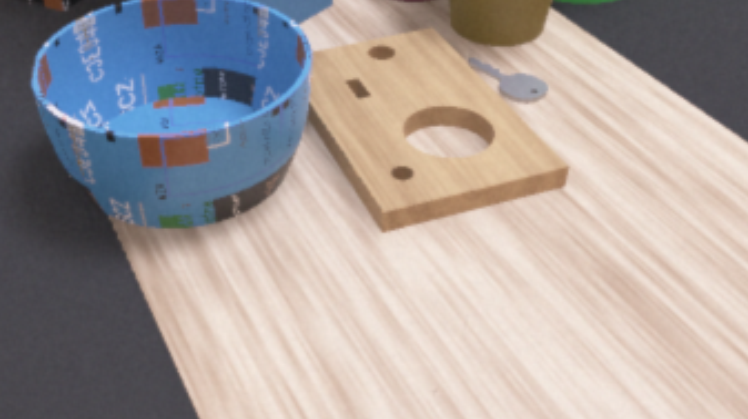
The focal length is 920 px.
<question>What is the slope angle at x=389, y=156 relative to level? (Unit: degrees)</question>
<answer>1</answer>
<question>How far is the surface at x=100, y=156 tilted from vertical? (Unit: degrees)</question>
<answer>4</answer>
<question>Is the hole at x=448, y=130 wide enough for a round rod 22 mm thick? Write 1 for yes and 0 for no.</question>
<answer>1</answer>
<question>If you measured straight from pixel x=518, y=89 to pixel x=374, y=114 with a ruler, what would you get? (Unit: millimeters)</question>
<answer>84</answer>
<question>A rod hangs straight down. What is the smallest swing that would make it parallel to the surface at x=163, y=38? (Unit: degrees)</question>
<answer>8</answer>
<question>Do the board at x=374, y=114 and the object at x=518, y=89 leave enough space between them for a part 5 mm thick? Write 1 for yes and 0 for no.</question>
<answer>1</answer>
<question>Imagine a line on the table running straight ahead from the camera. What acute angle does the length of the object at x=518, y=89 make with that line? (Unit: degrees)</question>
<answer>43</answer>
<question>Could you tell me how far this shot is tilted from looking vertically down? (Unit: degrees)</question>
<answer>50</answer>
